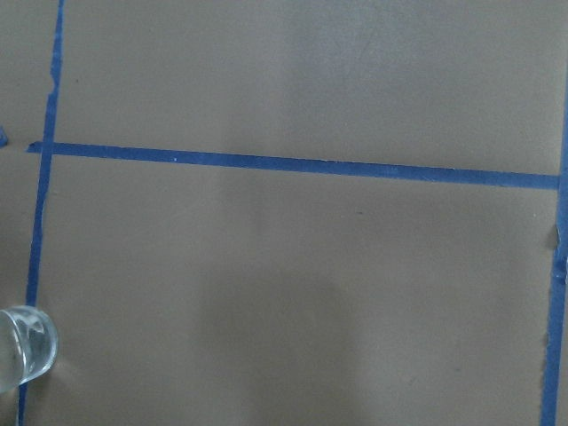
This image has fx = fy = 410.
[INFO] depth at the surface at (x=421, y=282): 30.0cm
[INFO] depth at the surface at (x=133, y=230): 33.2cm
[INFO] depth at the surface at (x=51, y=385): 33.8cm
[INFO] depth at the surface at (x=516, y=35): 29.6cm
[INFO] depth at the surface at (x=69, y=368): 33.6cm
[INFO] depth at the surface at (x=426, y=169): 30.2cm
